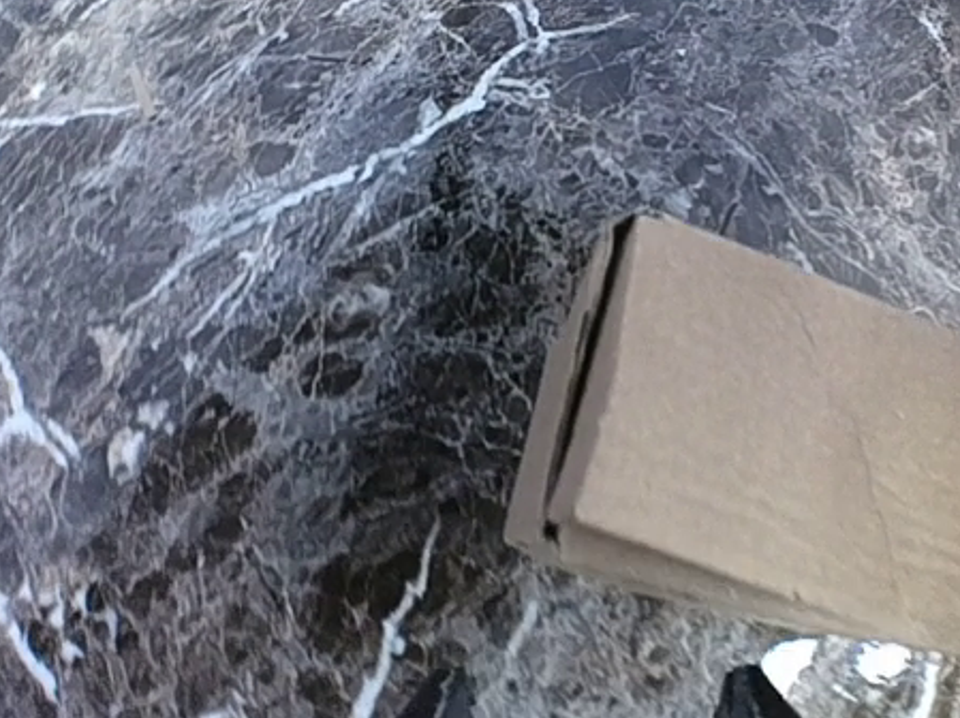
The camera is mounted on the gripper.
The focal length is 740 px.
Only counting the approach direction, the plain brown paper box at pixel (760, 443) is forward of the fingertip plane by 2.6 centimetres.
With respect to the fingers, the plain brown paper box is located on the right.
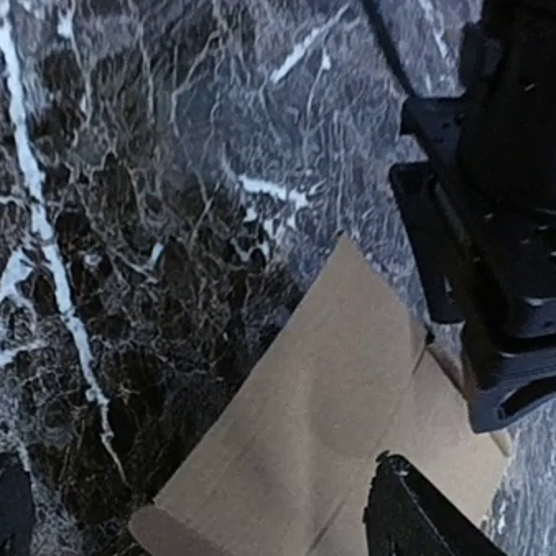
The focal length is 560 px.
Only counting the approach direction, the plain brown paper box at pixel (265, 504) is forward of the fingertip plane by 3.6 centimetres.
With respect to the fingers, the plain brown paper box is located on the right.
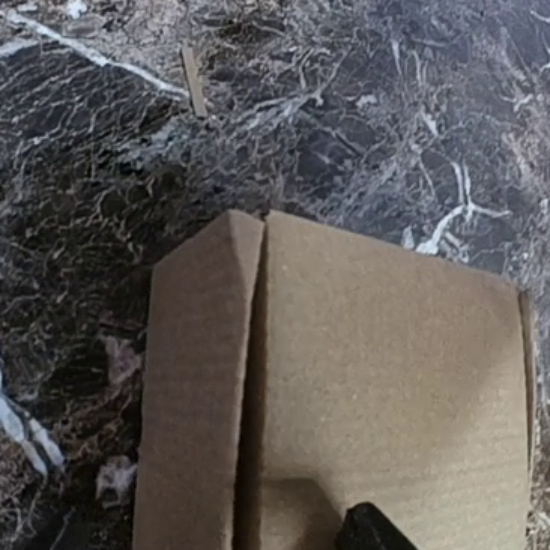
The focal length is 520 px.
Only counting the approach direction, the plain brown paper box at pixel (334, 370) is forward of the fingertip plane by 2.4 centimetres.
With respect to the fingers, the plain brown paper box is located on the right.
